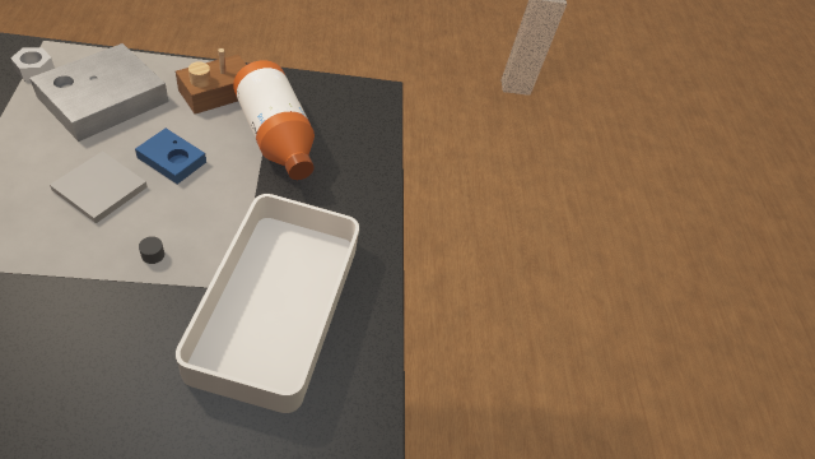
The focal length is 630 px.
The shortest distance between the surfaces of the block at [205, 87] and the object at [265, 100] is 0.7 centimeters.
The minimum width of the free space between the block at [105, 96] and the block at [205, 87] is 1.9 centimeters.
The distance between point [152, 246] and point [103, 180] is 11.4 centimeters.
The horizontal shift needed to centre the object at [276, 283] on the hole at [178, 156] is 22.0 centimeters.
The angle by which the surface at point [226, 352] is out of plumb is 90°.
